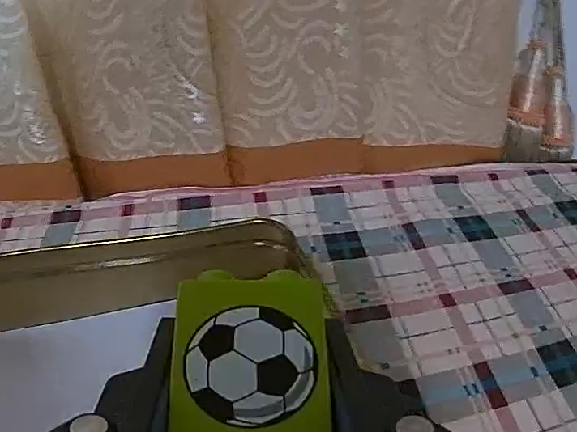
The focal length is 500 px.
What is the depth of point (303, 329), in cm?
10.1
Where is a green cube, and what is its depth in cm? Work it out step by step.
Location: (247, 383)
Edges: (171, 372), (327, 372)
Size in the image = 327 - 171 = 156 px
Real size ≈ 3.1 cm
Distance = focal length × real size / size in the image = 500 × 3.1 / 156 = 9.9 cm
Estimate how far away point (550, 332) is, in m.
0.202
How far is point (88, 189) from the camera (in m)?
0.332
